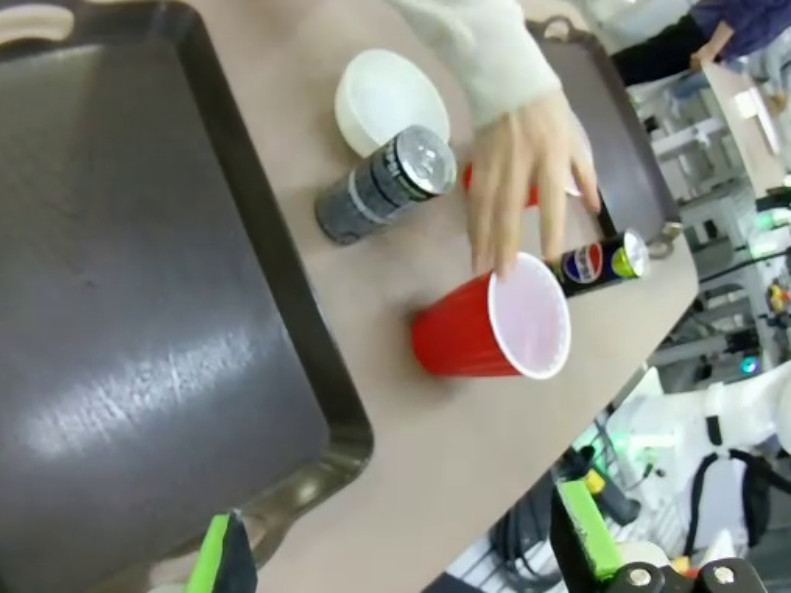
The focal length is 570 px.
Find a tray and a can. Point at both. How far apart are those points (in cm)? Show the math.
Tray: at (114, 371), depth: about 31.9 cm
Can: at (411, 170), depth: about 36.2 cm
Offset in the image plane: about 22.3 cm
Depth offset = 36.2 - 31.9 = 4.3 cm
Total distance = sqrt(offset in the image plane^2 + depth offset^2) = sqrt(22.3^2 + 4.3^2) = 22.7 cm
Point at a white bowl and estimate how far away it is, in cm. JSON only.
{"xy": [383, 98], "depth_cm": 45.9}
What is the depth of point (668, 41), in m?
2.095
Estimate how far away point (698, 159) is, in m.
2.665
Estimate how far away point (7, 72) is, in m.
0.310
